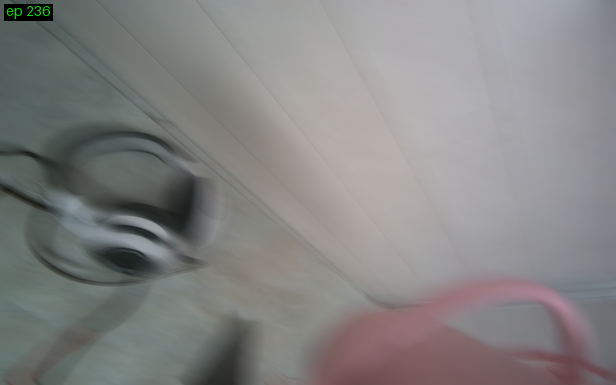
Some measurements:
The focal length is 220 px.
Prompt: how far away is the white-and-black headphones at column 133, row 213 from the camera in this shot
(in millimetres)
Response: Looks like 242 mm.

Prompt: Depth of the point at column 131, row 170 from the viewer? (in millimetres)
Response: 340 mm.

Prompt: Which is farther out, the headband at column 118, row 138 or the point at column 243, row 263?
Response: the point at column 243, row 263

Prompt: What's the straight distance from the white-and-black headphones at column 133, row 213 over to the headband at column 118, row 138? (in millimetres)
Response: Looks like 153 mm.

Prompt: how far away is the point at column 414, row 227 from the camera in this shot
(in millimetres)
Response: About 541 mm from the camera.

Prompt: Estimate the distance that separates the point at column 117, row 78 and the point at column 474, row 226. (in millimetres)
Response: About 779 mm.

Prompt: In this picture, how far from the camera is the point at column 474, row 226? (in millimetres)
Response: Depth: 498 mm.

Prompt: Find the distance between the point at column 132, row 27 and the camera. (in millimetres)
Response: Roughly 336 mm from the viewpoint.

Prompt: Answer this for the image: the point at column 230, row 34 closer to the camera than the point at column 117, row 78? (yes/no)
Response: yes

